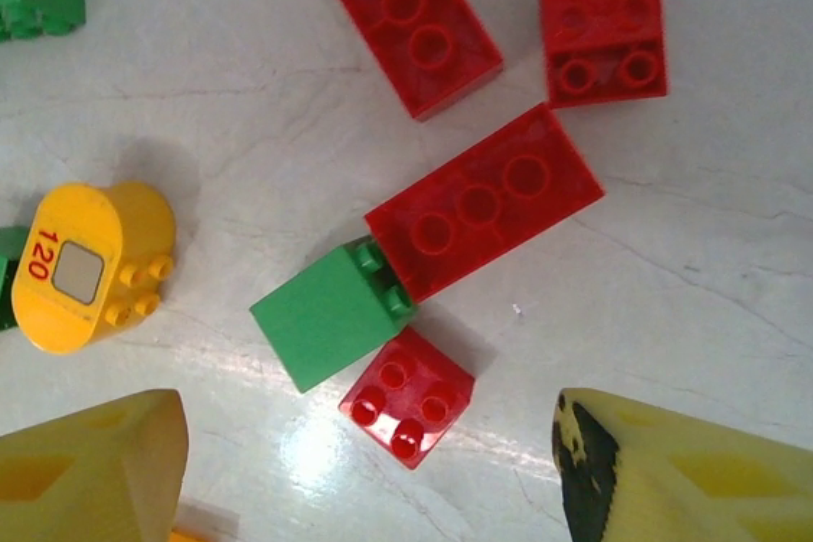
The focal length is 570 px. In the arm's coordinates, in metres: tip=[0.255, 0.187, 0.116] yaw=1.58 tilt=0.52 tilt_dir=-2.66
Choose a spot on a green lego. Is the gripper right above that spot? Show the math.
Green lego: at (345, 304)
Going straight down, the gripper lands at: (444, 306)
Error right in the picture ≈ -0.026 m
Error up in the picture ≈ 0.005 m
Picture right, in the arm's axes = (cos(yaw), sin(yaw)) = (cos(1.58), sin(1.58)) = (-0.009, 1.000)
Picture up, in the arm's axes = (-sin(yaw), cos(yaw)) = (-1.000, -0.009)
Move = error right · picture right + error up · picture up = -0.026 · (-0.009, 1.000) + 0.005 · (-1.000, -0.009) = (-0.005, -0.026) m
Goal = tip + move = (0.255, 0.187) + (-0.005, -0.026) = (0.250, 0.161) m
Length of the move = √((-0.005)² + (-0.026)²) = 0.026 m
Lined up (within 0.02 m)? 0.026 ≥ 0.02, so no
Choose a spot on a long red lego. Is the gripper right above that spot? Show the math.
Long red lego: at (405, 5)
Going straight down, the gripper lands at: (444, 306)
Error right in the picture ≈ -0.007 m
Error up in the picture ≈ 0.096 m
Picture right, in the arm's axes = (cos(yaw), sin(yaw)) = (cos(1.58), sin(1.58)) = (-0.009, 1.000)
Picture up, in the arm's axes = (-sin(yaw), cos(yaw)) = (-1.000, -0.009)
Move = error right · picture right + error up · picture up = -0.007 · (-0.009, 1.000) + 0.096 · (-1.000, -0.009) = (-0.096, -0.008) m
Goal = tip + move = (0.255, 0.187) + (-0.096, -0.008) = (0.159, 0.179) m
Length of the move = √((-0.096)² + (-0.008)²) = 0.096 m
Lined up (within 0.02 m)? 0.096 ≥ 0.02, so no
